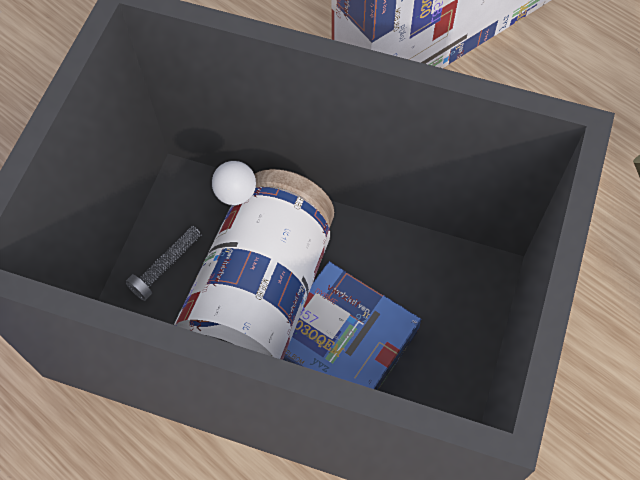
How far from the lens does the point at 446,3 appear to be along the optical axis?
24.09 inches

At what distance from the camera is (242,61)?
1.689 feet

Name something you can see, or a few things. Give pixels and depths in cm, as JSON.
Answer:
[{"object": "box", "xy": [350, 330], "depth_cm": 56.4}, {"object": "ball", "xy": [233, 182], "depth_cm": 53.4}]

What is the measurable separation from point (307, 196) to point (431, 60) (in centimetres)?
18.0

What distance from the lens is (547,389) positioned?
400 millimetres

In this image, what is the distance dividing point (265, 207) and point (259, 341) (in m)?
0.09

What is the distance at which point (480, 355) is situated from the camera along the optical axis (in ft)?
1.91

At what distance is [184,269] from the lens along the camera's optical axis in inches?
24.09

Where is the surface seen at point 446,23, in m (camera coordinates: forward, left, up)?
(0.634, -0.093, 0.159)

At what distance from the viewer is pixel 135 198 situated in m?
0.62

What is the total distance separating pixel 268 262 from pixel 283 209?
4.0 centimetres

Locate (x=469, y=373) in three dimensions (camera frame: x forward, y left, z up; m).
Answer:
(0.576, -0.100, -0.089)

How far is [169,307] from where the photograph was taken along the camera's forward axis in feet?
1.97

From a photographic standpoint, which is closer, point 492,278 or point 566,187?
point 566,187

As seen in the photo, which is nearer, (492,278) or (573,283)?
(573,283)

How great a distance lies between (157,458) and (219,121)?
226 millimetres

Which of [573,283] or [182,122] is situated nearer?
[573,283]

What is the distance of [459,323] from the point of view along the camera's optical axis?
1.941 feet
